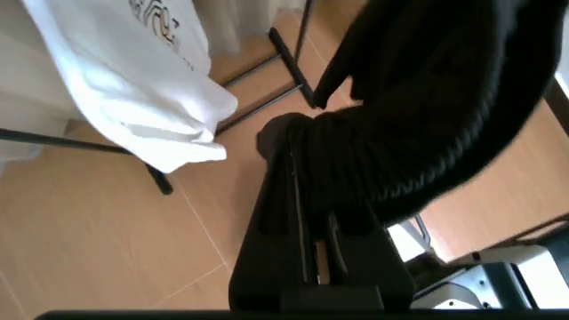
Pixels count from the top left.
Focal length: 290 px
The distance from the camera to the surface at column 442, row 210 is 1.28 m.
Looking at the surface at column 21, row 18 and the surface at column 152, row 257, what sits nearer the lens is the surface at column 21, row 18.
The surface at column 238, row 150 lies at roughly 1.27 m from the camera.
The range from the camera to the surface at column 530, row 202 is 1.30 m.
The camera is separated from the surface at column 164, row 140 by 0.36 m.
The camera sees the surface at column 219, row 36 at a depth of 1.07 m.
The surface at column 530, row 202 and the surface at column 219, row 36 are 1.52 m apart.
